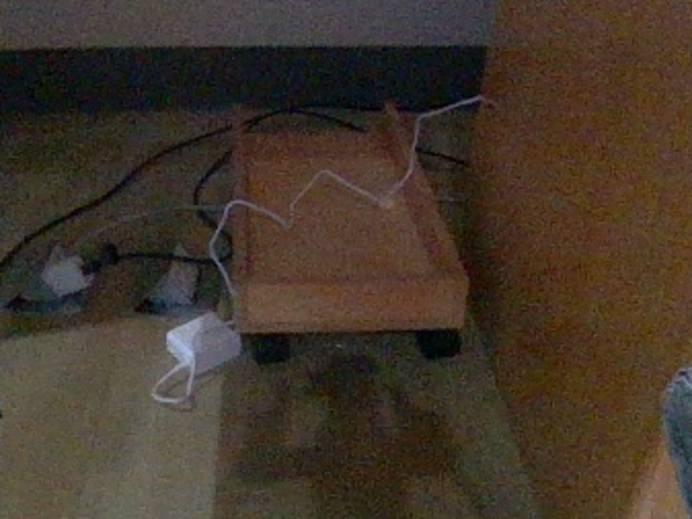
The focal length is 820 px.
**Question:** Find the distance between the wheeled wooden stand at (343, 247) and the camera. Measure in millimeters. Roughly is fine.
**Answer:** roughly 998 mm

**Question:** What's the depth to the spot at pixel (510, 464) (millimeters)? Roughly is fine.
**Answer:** roughly 825 mm

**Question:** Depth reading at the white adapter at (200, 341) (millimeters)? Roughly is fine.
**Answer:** roughly 890 mm

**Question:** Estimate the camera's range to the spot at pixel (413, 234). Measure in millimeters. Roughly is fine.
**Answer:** roughly 1025 mm

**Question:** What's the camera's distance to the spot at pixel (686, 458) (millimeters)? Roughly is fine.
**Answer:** roughly 103 mm

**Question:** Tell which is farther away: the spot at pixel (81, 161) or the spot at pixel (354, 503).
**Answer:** the spot at pixel (81, 161)

